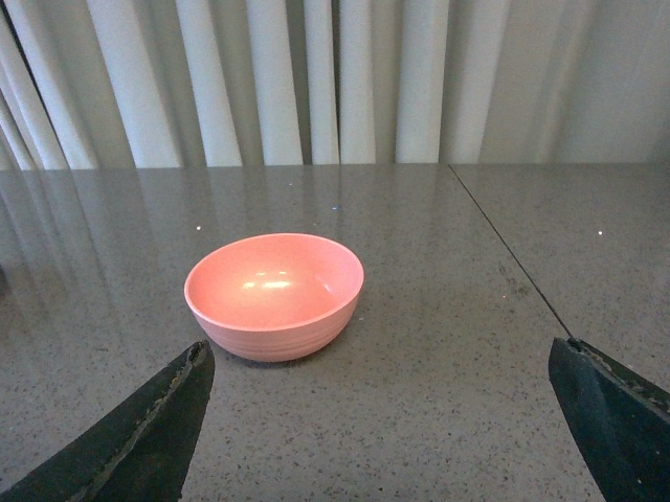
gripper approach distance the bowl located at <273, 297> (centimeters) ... 23.8
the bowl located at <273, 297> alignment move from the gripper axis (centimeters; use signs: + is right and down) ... [-6.6, 15.6]
